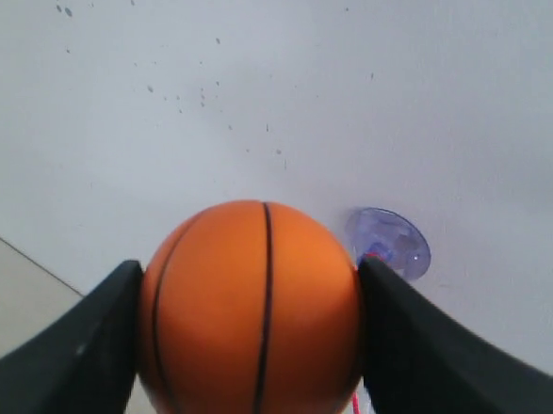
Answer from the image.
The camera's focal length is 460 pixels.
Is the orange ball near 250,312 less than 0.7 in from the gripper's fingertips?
nope
